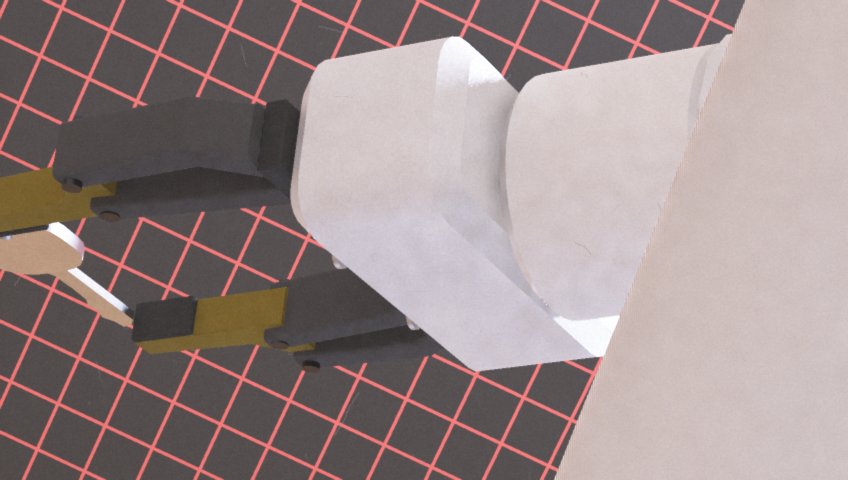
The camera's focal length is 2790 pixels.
Q1. Would the key at 60,262 be farther from the viewpoint than the spot at 504,403? Write 1 for yes and 0 for no.
A1. 0

Q2. So is the spot at 280,93 further from the camera than 100 centimetres, would you say? Write 1 for yes and 0 for no.
A2. 1

Q3. Check: the spot at 299,149 nearer than 40 centimetres to camera? Write 1 for yes and 0 for no.
A3. 0

Q4. What's the z-distance of the spot at 444,98 from the camera? Write numbers in words.
A4. fifty-eight centimetres

Q5. is the spot at 342,226 nearer to camera compared to the spot at 248,284
Write 1 for yes and 0 for no.
A5. 1

Q6. Quick one: depth of the spot at 750,120? Write numbers in words.
A6. thirty-six centimetres

Q7. Estimate the distance that separates the spot at 750,120 and the key at 60,262. Write numbers in words.
A7. thirty-four centimetres

